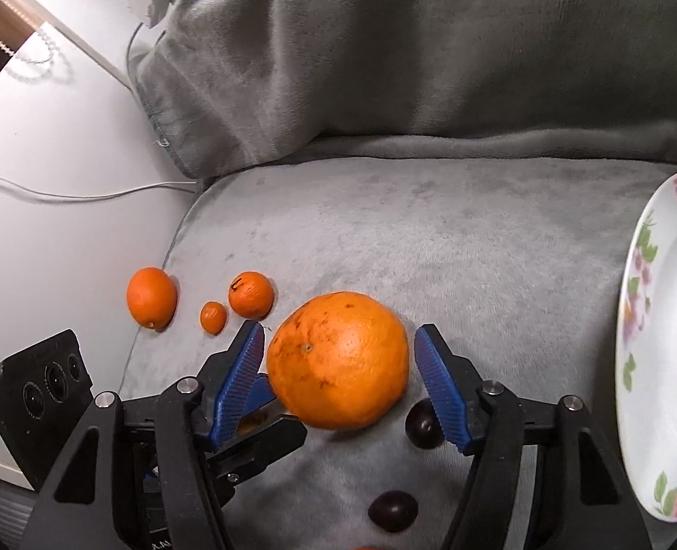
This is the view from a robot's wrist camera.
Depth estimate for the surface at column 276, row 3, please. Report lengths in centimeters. 11.6 centimeters
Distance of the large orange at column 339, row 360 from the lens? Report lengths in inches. 4.7 inches
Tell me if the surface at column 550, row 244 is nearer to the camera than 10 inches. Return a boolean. true
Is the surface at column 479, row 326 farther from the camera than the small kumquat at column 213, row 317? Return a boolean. false
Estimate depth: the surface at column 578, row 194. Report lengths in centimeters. 12.9 centimeters
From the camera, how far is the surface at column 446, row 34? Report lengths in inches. 4.5 inches
